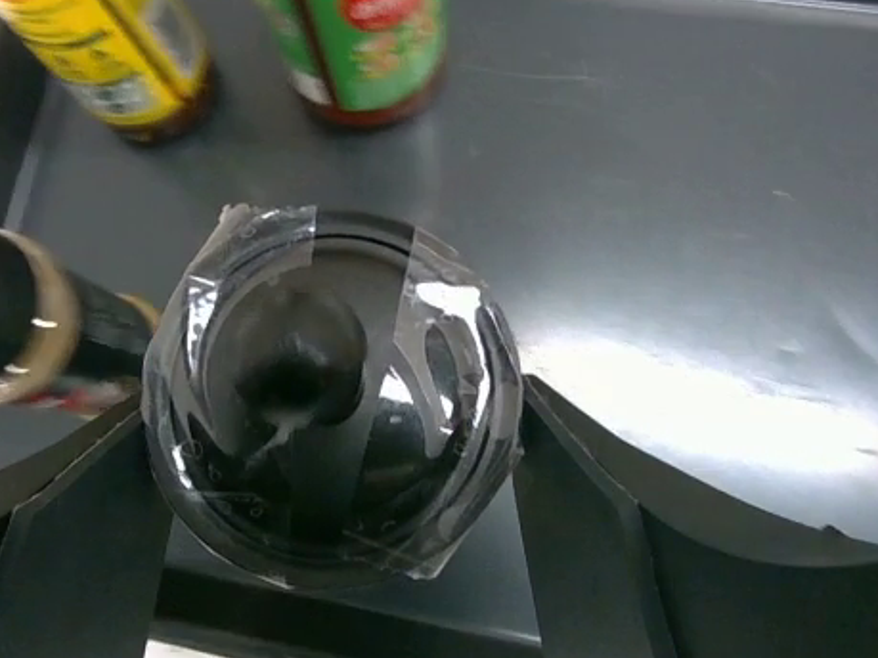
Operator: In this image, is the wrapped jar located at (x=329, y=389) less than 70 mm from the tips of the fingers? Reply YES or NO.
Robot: YES
